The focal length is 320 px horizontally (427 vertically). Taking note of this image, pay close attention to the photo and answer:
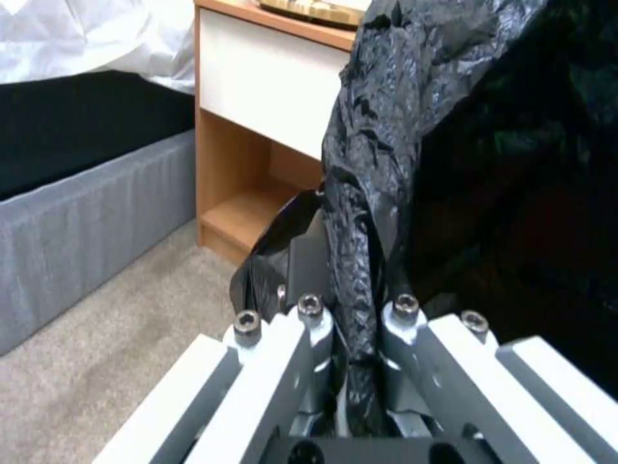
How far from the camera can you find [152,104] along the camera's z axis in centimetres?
70.5

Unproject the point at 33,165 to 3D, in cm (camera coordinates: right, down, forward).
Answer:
(-46.0, -8.2, 52.5)

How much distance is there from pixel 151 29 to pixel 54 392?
0.490m

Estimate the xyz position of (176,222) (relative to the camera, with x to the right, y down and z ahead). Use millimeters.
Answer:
(-346, -18, 832)

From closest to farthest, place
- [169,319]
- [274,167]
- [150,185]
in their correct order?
1. [169,319]
2. [150,185]
3. [274,167]

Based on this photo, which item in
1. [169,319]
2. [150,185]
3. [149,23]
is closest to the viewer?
[149,23]

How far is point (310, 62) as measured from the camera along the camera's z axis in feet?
1.700

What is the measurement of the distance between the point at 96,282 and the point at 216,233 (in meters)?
0.263

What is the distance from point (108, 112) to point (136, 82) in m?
0.076

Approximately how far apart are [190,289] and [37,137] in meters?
0.338

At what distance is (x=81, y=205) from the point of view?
0.591m

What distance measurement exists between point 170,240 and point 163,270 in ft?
0.324

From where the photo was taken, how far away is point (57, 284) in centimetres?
58.1

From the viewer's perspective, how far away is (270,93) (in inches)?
22.69

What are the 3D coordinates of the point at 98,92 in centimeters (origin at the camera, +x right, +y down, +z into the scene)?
(-39.4, -19.6, 59.0)

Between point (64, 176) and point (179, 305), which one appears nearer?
point (64, 176)

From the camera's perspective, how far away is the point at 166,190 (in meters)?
0.775

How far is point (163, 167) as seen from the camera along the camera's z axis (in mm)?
750

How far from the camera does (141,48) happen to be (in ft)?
1.880

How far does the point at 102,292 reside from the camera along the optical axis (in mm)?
657

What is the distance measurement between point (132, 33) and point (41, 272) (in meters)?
0.352

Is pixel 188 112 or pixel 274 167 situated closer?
pixel 188 112

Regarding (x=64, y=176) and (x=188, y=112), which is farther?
(x=188, y=112)
